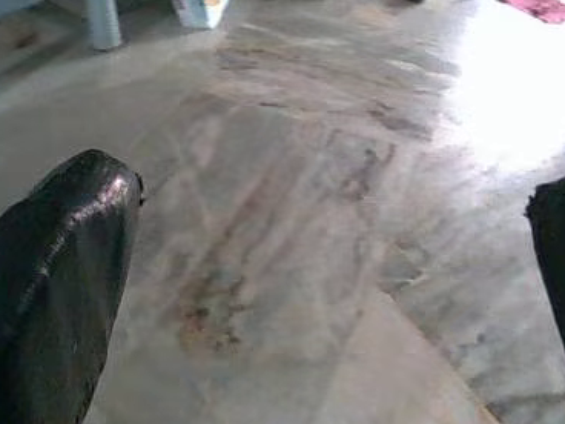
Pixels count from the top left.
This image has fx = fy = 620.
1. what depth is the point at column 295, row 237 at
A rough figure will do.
Depth: 47 inches.
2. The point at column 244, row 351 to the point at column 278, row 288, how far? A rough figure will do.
6 inches
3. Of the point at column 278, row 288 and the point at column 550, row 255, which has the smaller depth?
The point at column 550, row 255, I think.
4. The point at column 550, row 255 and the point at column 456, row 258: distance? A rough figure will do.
That's roughly 44 inches.
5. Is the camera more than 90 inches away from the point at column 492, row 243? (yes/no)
No
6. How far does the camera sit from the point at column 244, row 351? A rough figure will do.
Its depth is about 39 inches.
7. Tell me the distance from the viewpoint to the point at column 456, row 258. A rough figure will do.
Approximately 47 inches.
